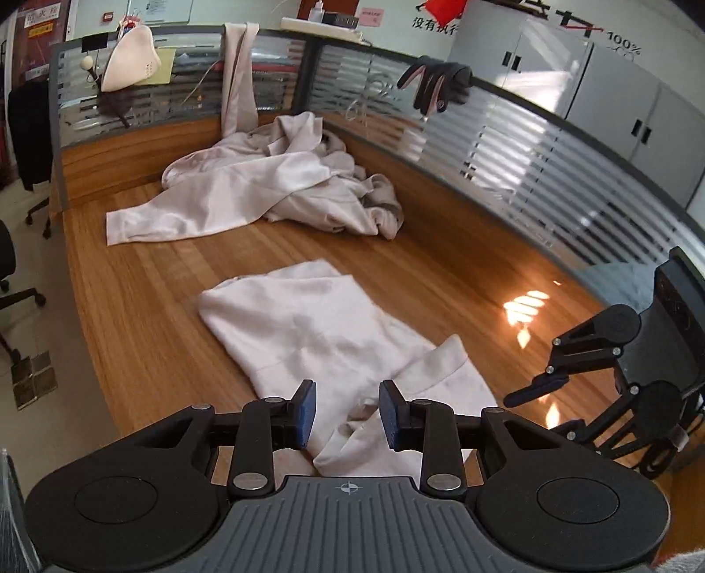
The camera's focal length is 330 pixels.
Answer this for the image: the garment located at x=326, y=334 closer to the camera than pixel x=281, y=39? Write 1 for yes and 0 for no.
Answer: 1
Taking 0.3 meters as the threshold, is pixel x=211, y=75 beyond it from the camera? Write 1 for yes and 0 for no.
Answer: 1
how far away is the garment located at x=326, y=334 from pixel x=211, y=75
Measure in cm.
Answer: It comes to 60 centimeters.
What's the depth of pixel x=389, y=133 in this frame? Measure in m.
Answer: Roughly 0.60 meters from the viewpoint.
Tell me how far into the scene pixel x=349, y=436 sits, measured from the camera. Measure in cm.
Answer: Pixel x=349, y=436 sits about 31 centimeters away.
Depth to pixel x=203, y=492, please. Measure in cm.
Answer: It's roughly 5 centimeters from the lens.
